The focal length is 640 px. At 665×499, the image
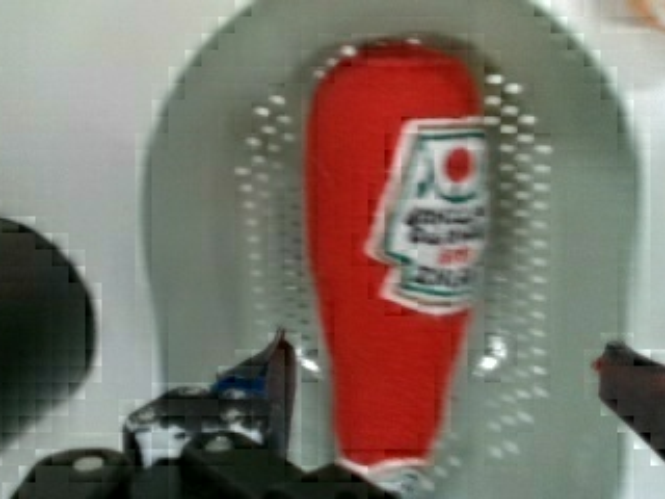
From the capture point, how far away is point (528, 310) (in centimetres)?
26.9

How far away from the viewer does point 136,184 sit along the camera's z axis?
261mm

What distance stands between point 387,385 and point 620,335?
10.1 centimetres

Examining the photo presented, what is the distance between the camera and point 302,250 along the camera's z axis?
26.3 centimetres

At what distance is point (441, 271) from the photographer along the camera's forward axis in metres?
0.243

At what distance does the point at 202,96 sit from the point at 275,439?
0.172 meters

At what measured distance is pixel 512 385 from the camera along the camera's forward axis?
0.905 feet

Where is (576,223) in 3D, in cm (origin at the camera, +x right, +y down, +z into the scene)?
(9.8, -1.1, 26.1)

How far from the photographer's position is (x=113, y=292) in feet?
0.888

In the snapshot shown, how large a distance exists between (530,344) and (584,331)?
0.073ft

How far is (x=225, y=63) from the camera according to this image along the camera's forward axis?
0.822ft

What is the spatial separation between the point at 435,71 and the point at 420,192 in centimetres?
4.3

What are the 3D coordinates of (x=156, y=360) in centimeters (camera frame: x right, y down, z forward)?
(-7.6, 4.8, 27.6)

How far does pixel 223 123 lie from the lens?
0.258 m

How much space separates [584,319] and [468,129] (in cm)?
9.7

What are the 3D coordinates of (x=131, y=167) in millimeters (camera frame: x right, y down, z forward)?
(-82, -33, 259)

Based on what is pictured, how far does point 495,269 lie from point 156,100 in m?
0.153

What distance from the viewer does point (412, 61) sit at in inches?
8.97
